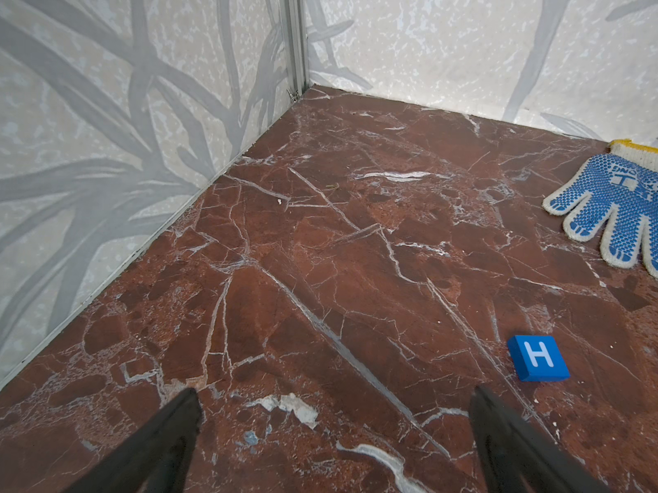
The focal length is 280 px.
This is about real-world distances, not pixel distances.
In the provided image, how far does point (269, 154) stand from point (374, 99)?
0.223m

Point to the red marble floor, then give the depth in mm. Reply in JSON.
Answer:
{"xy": [323, 256], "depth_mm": 291}

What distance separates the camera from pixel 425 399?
210 mm

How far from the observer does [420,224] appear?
31.3 centimetres

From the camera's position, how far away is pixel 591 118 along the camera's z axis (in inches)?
16.45

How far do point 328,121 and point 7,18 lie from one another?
0.341 meters

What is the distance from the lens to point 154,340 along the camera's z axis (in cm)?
24.3

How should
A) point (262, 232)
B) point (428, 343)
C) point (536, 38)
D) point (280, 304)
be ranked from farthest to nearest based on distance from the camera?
point (536, 38) > point (262, 232) > point (280, 304) > point (428, 343)

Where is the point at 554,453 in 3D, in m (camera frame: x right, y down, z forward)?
(0.053, 0.046, 0.064)

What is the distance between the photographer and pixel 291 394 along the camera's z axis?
0.215m

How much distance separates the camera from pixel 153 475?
7.6cm

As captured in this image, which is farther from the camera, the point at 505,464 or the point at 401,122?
the point at 401,122

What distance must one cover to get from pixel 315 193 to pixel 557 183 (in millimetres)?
307

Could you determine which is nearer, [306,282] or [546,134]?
[306,282]

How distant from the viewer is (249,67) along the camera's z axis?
455 mm

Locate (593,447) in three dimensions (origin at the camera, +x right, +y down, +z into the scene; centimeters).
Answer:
(18.3, 13.0, 18.9)

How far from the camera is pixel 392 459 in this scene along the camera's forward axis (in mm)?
189

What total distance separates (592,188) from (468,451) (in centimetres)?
32.9
